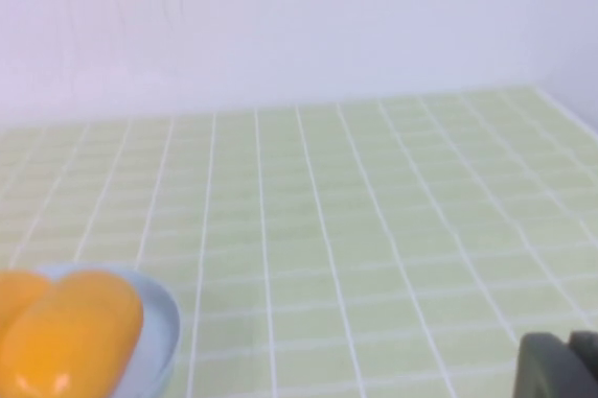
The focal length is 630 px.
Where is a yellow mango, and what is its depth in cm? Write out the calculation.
Pixel: (66, 350)
Endpoints: (16, 320), (122, 374)
Span in pixels = √((122 − 16)² + (374 − 320)²) = 119 px
Real span ≈ 6.2 cm
Distance from the camera = focal length × real span ÷ span in pixels = 630 × 6.2 ÷ 119 = 32.8 cm
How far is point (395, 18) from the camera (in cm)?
70.8
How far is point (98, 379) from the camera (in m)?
0.326
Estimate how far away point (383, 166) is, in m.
0.603
